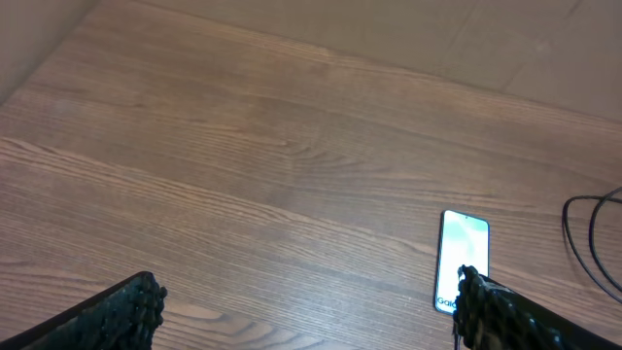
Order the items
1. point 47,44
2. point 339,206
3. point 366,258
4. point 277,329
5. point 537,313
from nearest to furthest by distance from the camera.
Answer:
point 537,313, point 277,329, point 366,258, point 339,206, point 47,44

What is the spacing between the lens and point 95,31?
2.021 feet

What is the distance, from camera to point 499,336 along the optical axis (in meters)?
0.078

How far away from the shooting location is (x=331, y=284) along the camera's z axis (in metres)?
0.441

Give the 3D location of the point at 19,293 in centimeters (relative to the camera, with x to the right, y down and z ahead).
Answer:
(-36.7, 14.8, 39.4)

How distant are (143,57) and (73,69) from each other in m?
0.120

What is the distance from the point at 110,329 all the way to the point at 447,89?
692 millimetres

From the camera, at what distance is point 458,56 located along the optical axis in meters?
0.617

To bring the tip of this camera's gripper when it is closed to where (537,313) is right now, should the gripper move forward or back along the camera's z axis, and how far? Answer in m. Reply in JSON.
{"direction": "back", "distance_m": 0.029}

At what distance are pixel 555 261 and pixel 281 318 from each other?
436 mm

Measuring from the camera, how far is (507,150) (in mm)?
589

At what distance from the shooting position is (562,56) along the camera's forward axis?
1.877ft

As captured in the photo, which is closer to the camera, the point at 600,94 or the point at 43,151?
the point at 43,151

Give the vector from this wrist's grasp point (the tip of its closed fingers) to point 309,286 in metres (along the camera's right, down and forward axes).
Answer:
(-0.002, 0.119, 0.341)

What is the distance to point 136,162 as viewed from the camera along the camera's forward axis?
0.494 m

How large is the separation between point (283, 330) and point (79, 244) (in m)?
0.302

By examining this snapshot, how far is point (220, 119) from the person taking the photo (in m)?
0.551

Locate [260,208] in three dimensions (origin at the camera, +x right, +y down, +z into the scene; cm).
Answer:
(-7.7, 5.0, 48.2)

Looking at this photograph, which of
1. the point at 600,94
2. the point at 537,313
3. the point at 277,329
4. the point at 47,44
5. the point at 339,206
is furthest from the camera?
the point at 600,94

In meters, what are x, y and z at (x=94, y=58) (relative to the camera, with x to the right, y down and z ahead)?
(-0.404, -0.218, 0.583)

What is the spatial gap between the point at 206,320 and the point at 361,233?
0.244 m

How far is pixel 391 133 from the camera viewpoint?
0.577 metres

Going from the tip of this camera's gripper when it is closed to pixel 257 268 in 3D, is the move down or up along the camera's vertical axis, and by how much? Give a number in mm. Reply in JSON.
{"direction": "down", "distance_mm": 96}

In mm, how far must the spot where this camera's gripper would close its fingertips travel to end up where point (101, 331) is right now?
53

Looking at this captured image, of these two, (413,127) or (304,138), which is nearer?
(304,138)

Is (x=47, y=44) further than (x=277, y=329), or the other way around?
(x=47, y=44)

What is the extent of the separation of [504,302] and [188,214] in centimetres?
45.4
